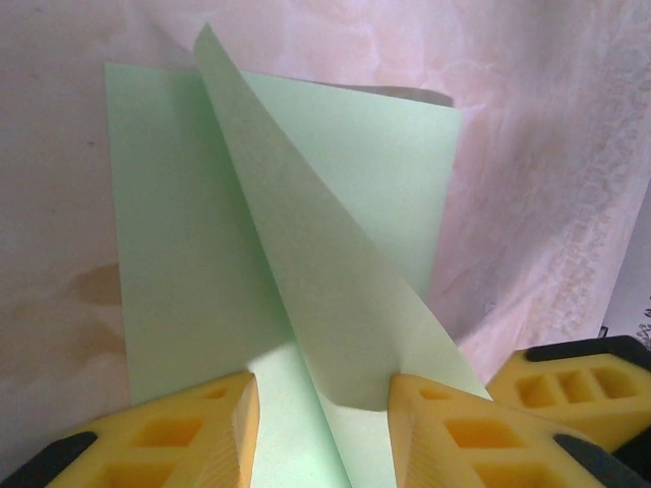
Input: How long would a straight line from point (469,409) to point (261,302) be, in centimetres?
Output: 4.7 centimetres.
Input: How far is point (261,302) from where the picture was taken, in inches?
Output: 3.5 inches.
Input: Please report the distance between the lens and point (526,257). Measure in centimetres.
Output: 21.6 centimetres.
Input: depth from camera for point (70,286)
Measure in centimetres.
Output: 6.0 centimetres.
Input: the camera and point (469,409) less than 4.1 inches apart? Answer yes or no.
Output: Yes.
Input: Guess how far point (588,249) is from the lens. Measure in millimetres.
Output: 332 millimetres.
